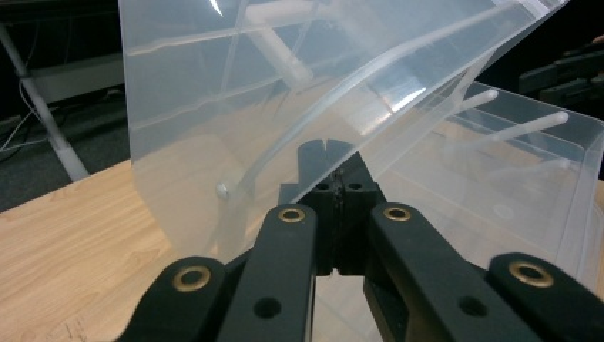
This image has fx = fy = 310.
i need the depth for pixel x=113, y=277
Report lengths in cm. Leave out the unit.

31.8

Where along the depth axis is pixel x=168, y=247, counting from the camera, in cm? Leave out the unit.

35.0

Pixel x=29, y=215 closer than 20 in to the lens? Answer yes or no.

Yes.

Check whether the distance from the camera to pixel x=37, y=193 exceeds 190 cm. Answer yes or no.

No.

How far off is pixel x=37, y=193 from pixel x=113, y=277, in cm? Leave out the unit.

132.4

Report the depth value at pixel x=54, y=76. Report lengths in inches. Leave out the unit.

53.8

